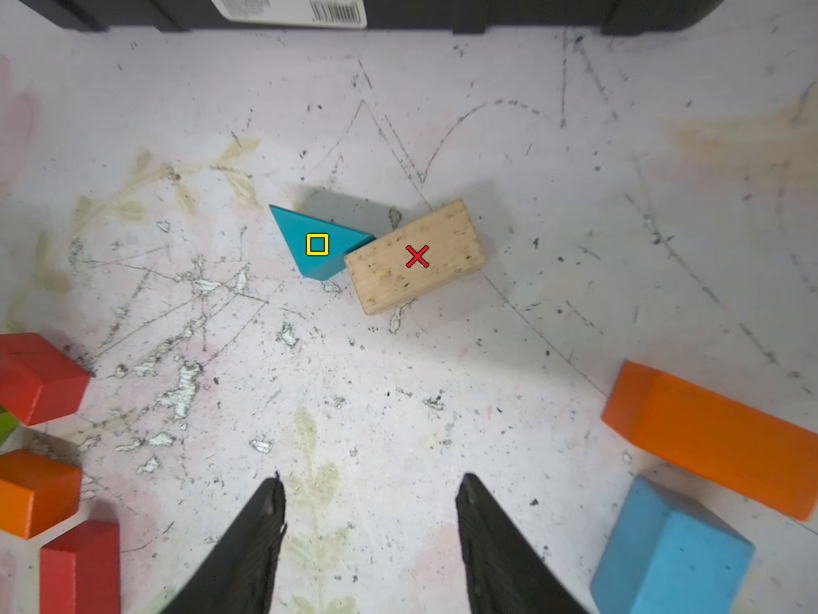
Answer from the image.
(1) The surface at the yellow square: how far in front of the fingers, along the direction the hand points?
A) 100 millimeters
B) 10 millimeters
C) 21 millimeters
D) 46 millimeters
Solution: A) 100 millimeters
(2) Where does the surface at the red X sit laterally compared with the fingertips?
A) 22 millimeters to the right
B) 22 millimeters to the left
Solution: A) 22 millimeters to the right
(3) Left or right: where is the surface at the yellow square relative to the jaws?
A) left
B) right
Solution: A) left
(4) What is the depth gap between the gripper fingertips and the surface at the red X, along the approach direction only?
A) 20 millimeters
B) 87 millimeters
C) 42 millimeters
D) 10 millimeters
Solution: B) 87 millimeters
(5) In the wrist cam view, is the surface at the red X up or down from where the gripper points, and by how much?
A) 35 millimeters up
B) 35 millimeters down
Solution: A) 35 millimeters up
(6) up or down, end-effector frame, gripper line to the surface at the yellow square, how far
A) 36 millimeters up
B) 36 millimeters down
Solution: A) 36 millimeters up
